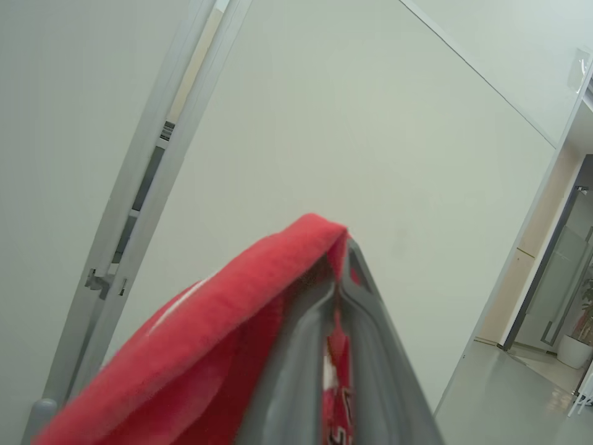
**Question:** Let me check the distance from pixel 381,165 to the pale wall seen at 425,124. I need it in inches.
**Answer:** 6.3 in

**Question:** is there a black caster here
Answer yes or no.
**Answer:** No

